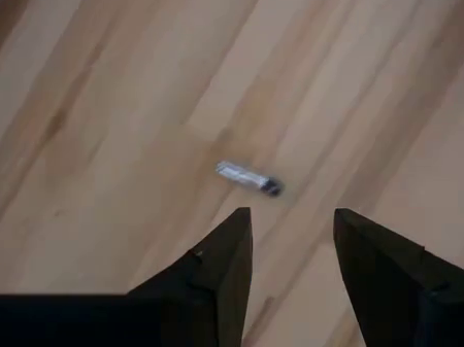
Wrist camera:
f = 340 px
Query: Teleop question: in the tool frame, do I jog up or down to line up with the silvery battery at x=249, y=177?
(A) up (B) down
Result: (B) down
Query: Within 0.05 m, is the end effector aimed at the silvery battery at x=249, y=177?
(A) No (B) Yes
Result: (B) Yes
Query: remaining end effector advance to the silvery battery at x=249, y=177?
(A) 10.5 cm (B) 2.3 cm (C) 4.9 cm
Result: (A) 10.5 cm
